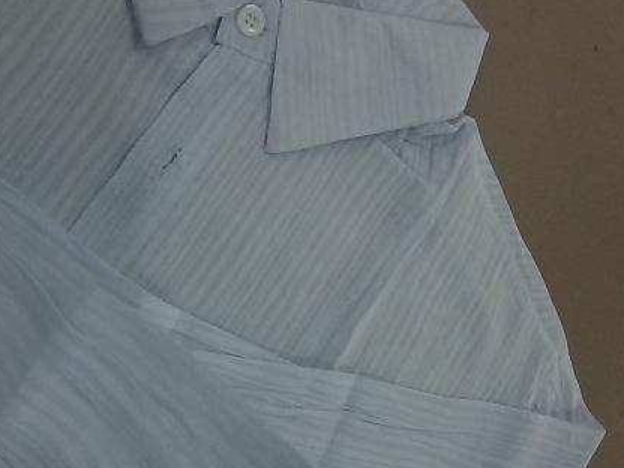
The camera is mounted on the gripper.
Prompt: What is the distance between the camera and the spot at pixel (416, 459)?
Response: approx. 13.6 in

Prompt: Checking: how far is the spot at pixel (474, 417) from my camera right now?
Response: approx. 14.3 in

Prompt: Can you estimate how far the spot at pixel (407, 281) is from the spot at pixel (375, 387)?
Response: approx. 2.1 in

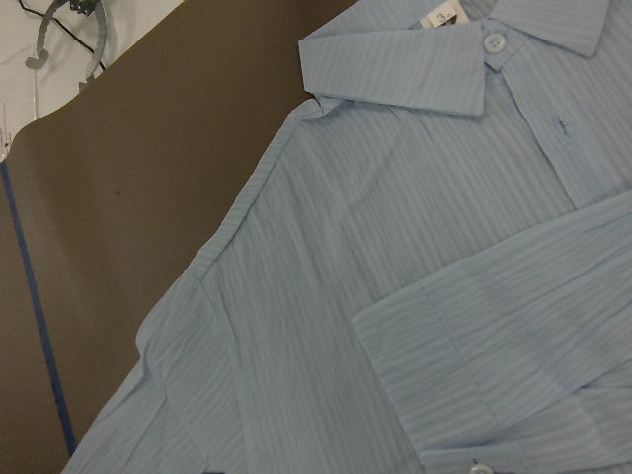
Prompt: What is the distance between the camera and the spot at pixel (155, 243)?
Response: approx. 14.3 in

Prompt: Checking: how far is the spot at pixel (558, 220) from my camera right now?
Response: approx. 9.8 in

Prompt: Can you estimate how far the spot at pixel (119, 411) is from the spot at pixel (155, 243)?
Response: approx. 5.2 in

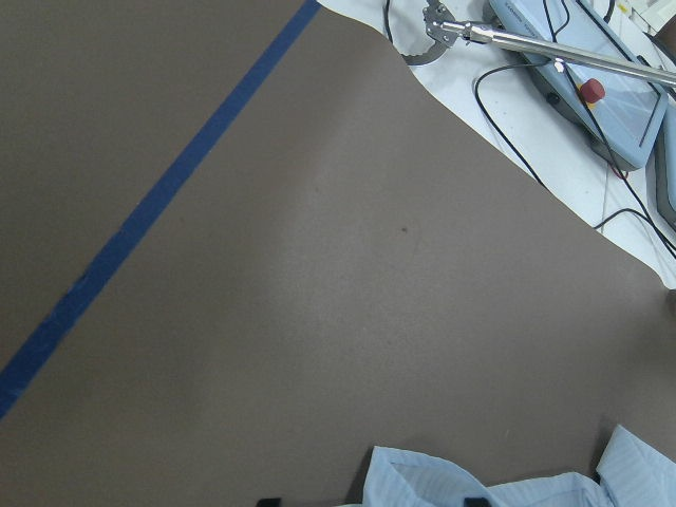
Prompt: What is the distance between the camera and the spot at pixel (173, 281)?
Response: approx. 8.5 in

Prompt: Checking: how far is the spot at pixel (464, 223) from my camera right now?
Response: approx. 12.7 in

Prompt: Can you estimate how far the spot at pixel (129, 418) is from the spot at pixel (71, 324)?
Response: approx. 1.7 in

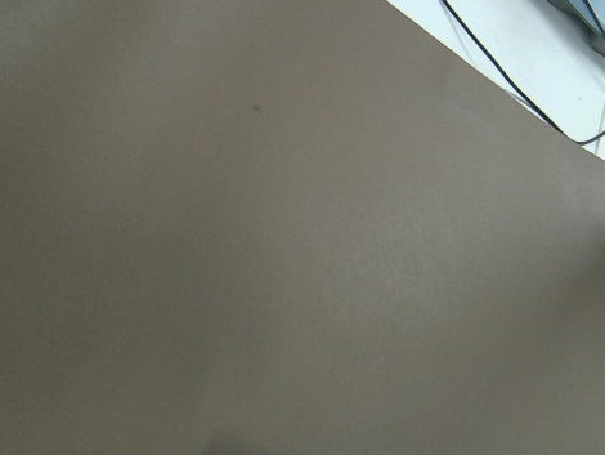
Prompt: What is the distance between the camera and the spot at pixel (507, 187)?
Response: approx. 13.2 in

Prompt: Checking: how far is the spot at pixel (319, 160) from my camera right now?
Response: approx. 11.3 in

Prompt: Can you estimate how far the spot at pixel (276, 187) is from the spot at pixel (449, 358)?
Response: approx. 4.5 in

